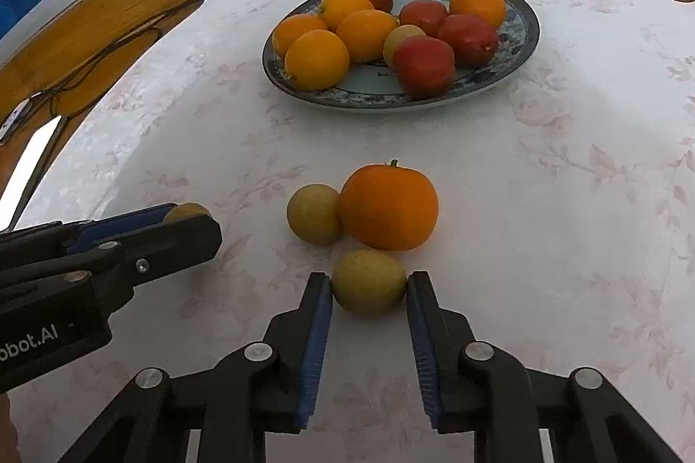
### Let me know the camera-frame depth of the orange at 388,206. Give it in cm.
11.8

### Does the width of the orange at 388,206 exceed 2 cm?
Yes

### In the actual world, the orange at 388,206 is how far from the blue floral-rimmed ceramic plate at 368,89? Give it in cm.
9.7

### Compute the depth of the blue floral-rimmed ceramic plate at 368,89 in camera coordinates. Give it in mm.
193

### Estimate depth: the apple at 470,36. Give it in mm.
168

